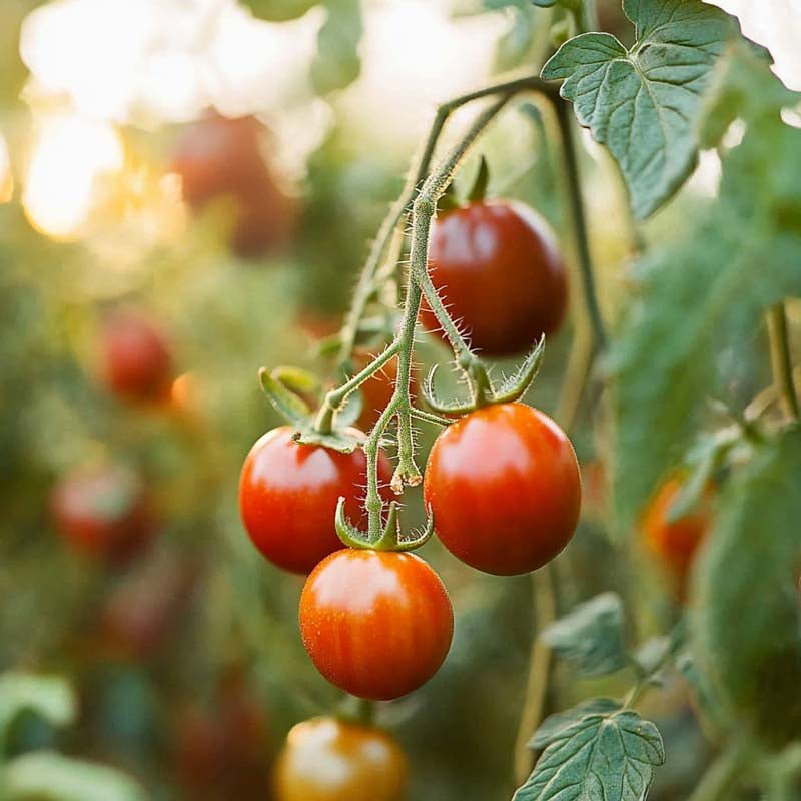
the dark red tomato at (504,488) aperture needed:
3 cm
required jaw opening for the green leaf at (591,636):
2 cm
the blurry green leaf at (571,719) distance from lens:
35 cm
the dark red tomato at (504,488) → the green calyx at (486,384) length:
2 cm
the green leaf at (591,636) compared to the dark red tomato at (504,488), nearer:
The dark red tomato
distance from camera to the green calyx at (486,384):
30 cm
